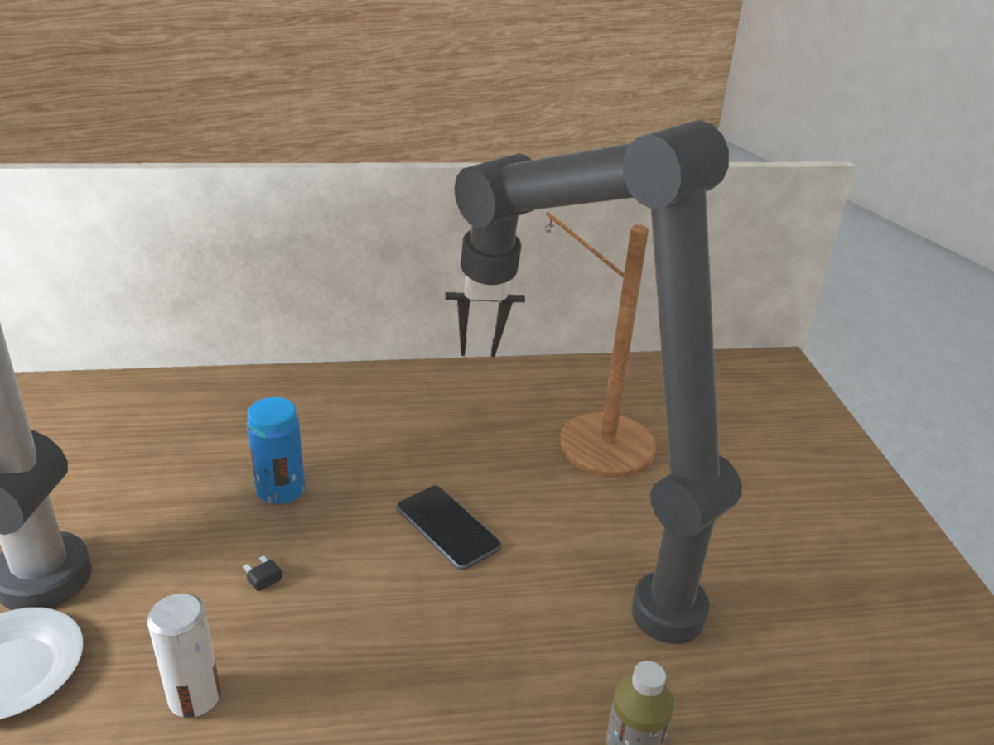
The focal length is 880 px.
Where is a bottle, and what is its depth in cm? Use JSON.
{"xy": [641, 708], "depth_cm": 83.3}
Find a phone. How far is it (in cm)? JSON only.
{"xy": [449, 527], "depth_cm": 114.6}
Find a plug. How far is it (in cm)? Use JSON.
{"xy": [263, 574], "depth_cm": 104.8}
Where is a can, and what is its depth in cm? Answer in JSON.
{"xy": [185, 654], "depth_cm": 85.1}
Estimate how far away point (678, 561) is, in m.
0.97
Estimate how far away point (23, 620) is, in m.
0.98
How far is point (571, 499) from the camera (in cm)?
121.5
